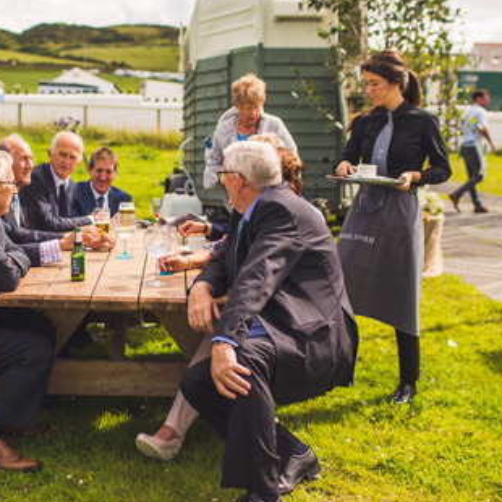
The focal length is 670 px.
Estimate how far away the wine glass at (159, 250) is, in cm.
366.8
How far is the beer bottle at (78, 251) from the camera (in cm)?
348.6
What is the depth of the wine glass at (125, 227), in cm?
448.0
